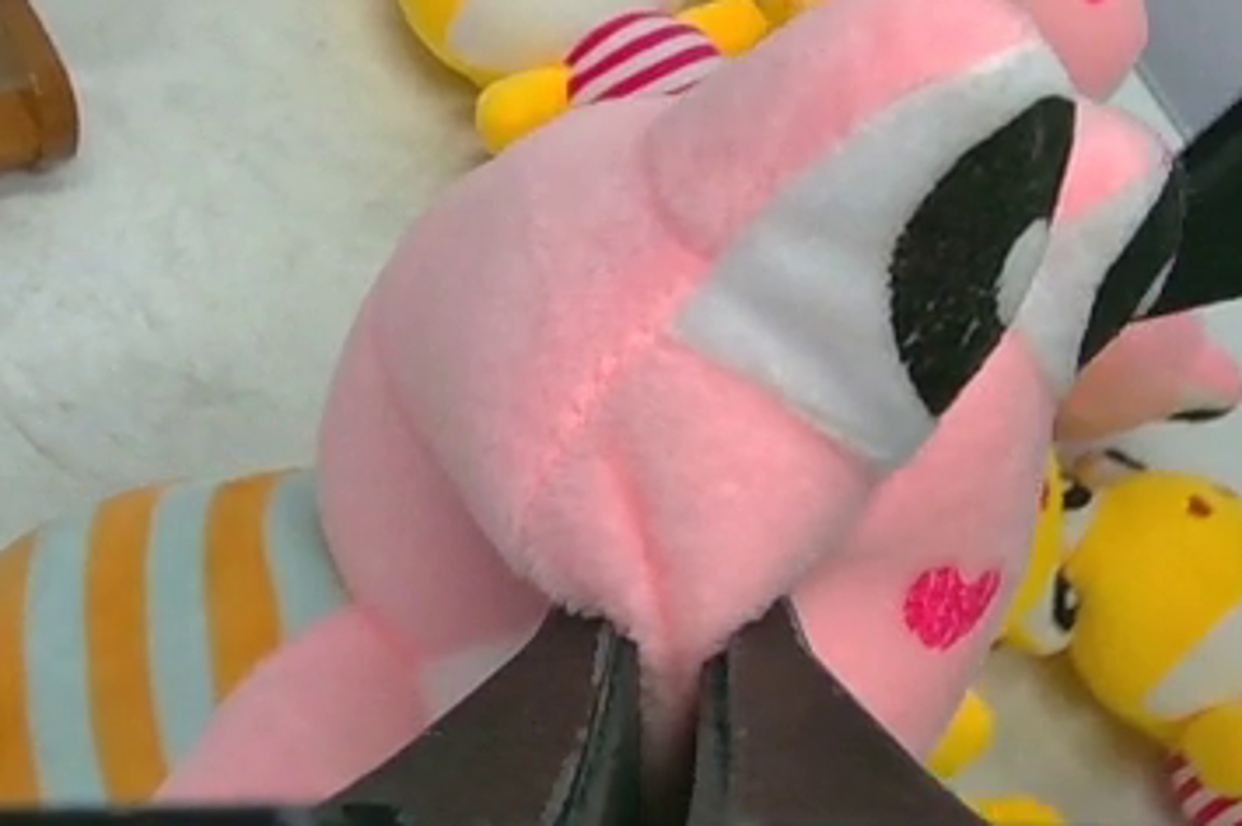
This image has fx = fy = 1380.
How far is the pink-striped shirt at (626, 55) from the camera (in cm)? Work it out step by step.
True span ≈ 5.3 cm
Edge pixels: (569, 64), (711, 43)
Span in the image = √((711 - 569)² + (64 - 43)²) = 144 px
Depth = focal length · true span / span in the image = 1380 · 5.3 / 144 = 50.8 cm
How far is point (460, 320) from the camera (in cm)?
12.8
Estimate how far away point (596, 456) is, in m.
0.118
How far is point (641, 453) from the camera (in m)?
0.117
